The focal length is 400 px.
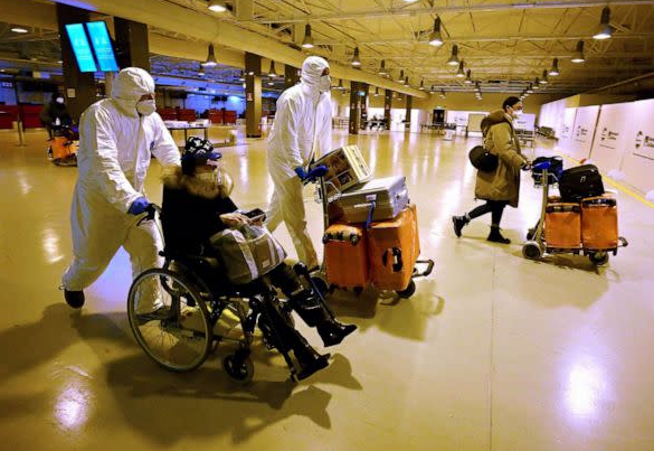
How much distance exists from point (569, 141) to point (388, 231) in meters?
15.7

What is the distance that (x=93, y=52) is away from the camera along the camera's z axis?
24.8ft

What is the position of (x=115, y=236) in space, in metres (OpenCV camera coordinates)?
(-1.22, 0.06, 2.30)

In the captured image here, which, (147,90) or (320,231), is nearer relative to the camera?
(147,90)

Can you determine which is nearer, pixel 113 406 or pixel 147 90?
pixel 113 406

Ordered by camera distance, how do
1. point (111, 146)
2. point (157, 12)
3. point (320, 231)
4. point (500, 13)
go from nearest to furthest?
point (111, 146)
point (320, 231)
point (157, 12)
point (500, 13)

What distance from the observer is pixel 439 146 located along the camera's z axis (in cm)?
1554

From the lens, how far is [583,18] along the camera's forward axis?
30.6 ft

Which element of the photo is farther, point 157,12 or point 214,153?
point 157,12

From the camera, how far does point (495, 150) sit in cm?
376

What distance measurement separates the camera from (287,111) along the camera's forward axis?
110 inches

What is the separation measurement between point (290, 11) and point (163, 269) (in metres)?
9.89

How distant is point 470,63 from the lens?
17.8 m

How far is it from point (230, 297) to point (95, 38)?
25.4ft

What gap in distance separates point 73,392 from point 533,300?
280 cm

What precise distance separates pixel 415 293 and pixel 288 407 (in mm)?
1402

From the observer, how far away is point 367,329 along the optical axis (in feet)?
7.84

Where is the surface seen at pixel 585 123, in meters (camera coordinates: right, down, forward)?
(8.13, -3.20, 12.42)

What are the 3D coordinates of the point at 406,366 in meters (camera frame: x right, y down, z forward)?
(0.41, 0.73, 2.05)

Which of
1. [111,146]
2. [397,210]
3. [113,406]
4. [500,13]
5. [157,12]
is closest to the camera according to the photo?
[113,406]

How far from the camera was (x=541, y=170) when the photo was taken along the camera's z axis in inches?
137

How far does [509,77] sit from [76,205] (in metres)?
25.6

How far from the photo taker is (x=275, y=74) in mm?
17896
